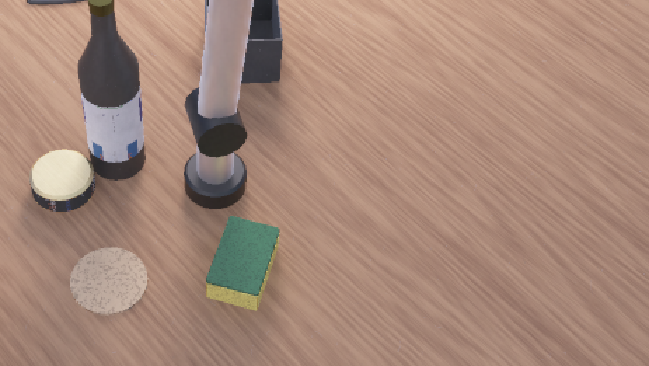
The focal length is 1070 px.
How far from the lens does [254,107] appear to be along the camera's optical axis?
1526 mm

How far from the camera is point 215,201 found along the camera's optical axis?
139.2 centimetres

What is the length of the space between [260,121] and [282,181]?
0.364ft

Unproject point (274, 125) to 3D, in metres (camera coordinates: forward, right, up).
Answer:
(1.508, -0.071, 0.081)

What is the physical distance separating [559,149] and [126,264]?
2.043 ft

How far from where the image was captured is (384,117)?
1534 mm

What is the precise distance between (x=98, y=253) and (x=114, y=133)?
0.15 m

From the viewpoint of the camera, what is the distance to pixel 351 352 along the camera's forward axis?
1.30 m

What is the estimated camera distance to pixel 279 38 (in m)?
1.51

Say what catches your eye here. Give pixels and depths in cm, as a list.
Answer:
- coaster (108, 281): 132.5 cm
- sponge (243, 262): 131.6 cm

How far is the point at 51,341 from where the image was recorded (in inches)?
50.06

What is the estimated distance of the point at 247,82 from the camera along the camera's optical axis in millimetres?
1551

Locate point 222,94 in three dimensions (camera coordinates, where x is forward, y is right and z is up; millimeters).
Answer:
(1256, -121, 105)

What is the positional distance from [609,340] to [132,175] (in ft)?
2.10

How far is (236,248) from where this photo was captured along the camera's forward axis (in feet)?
4.36
